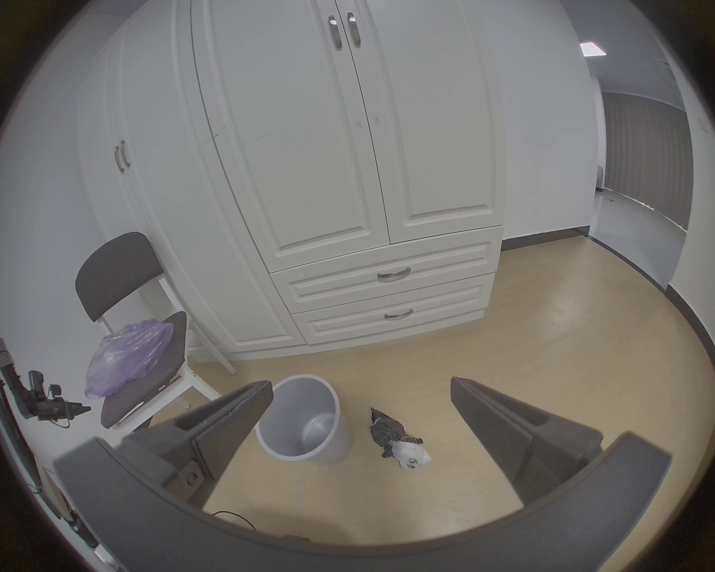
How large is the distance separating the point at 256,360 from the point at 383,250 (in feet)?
2.71

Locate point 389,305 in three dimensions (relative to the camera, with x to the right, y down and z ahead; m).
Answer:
(0.119, 0.071, 0.700)

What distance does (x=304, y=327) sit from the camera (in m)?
0.75

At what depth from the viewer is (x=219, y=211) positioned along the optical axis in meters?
0.47

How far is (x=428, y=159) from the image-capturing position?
432 millimetres

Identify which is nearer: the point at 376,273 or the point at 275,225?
the point at 275,225

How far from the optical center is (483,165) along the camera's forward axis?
17.04 inches

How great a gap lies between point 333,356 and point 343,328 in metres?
0.17

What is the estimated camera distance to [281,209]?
49.1 centimetres

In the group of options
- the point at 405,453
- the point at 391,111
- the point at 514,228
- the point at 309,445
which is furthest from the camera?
the point at 514,228

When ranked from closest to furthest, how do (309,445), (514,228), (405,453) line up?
1. (405,453)
2. (309,445)
3. (514,228)

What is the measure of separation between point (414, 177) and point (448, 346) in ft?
2.09

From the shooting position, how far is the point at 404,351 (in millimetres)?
767

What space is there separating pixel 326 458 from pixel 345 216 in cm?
63.7

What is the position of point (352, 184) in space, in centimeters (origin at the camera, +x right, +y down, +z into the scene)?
(-1.3, -26.4, 46.8)

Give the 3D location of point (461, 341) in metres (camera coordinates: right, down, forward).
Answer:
(0.438, 0.230, 0.733)

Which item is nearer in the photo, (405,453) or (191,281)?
(405,453)

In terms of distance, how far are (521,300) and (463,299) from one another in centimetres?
44.0

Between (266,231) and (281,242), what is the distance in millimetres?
55

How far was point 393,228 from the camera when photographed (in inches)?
21.29

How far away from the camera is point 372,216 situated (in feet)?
1.70

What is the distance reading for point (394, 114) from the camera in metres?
0.37
